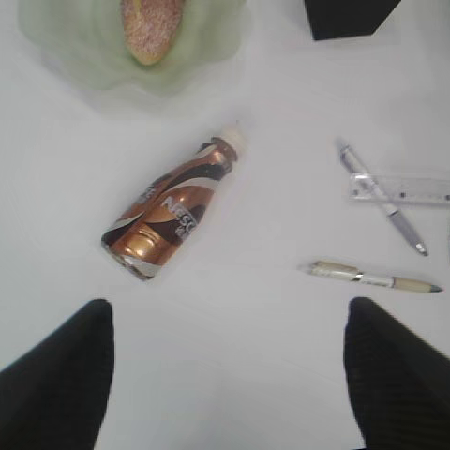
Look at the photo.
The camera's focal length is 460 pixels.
The side of the gripper that the bread is on is the left.
The forward offset of the bread from the gripper's fingertips along the gripper's axis is 36.1 cm.
